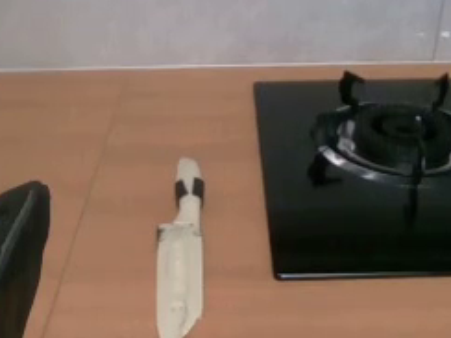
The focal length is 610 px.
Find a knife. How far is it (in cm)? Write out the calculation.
Pixel: (178, 233)
Endpoints: (157, 255), (201, 256)
Span in pixels = √((201 − 157)² + (256 − 255)²) = 44 px
Physical span ≈ 3.9 cm
Depth = focal length × physical span ÷ span in pixels = 610 × 3.9 ÷ 44 = 54.1 cm
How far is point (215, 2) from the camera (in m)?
0.836
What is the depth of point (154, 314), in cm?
49.3
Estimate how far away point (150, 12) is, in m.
0.844
